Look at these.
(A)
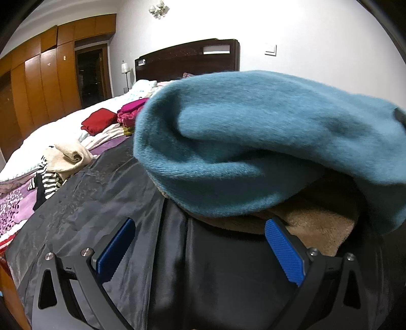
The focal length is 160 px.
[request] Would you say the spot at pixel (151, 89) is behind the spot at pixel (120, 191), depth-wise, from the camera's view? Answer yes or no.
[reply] yes
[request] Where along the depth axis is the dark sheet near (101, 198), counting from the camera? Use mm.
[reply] around 212 millimetres
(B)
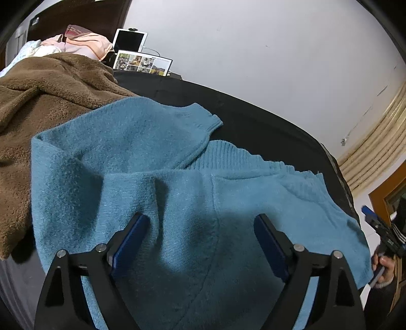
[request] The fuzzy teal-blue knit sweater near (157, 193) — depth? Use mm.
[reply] around 135 millimetres
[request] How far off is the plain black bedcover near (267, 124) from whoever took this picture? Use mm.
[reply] around 380 millimetres
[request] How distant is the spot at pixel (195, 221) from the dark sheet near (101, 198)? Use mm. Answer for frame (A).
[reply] around 156 millimetres
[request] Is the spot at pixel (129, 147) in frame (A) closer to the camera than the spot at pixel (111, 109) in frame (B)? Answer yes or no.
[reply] no
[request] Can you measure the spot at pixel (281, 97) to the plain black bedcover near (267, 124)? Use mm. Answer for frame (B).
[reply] around 622 millimetres
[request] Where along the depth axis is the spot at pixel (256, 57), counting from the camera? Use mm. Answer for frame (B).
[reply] around 650 millimetres
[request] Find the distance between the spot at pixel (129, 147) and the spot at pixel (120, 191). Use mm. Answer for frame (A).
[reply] around 148 millimetres
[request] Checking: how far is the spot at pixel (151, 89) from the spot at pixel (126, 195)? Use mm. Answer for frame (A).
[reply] around 1401 millimetres
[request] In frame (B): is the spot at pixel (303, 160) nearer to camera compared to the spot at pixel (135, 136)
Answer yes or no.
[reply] no
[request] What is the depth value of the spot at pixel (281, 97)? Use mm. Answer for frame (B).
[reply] around 791 millimetres
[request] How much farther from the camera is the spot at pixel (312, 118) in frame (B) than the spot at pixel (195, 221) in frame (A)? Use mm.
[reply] 621 millimetres
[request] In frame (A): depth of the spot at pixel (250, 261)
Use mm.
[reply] around 150 millimetres
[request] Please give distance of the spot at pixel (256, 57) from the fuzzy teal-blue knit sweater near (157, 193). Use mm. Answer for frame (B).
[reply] around 908 millimetres
